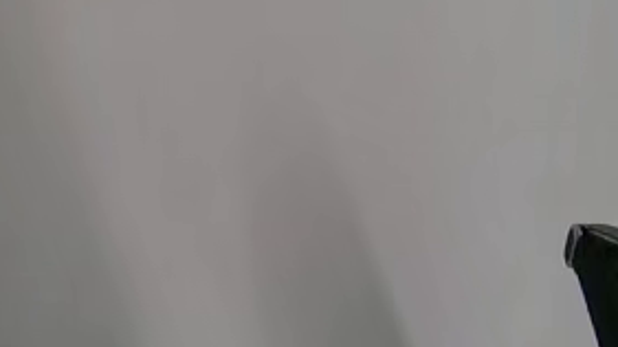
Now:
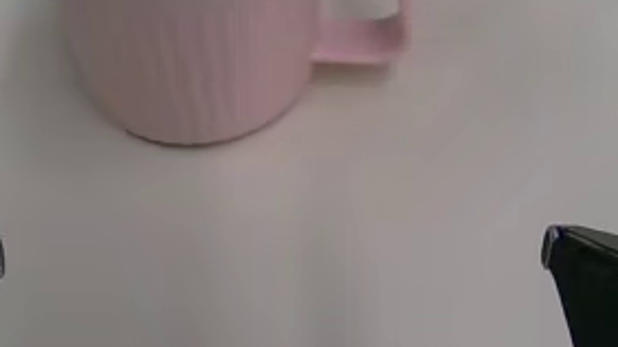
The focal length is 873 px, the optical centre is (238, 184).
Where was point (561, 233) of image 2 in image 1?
on the gripper
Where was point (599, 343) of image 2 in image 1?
on the gripper
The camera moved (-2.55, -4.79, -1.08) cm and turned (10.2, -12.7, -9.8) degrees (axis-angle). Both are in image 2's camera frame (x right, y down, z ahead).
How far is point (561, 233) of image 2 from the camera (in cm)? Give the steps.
Same point in image 1: it moves with the camera, so can't triangulate
Depth: about 9.8 cm
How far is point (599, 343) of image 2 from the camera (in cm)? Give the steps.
Same point in image 1: it moves with the camera, so can't triangulate
Depth: about 8.9 cm
